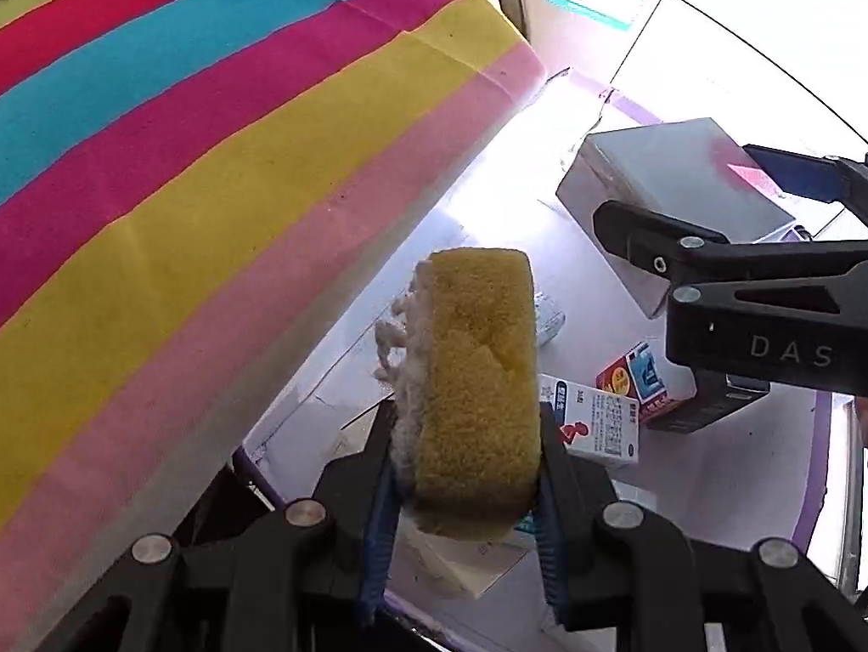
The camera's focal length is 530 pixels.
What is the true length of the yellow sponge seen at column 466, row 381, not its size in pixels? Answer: 2.5 in
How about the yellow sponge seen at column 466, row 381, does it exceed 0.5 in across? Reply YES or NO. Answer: YES
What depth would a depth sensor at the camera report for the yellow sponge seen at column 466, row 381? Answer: 4.0 in
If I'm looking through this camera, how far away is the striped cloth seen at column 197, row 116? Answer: 6.7 in
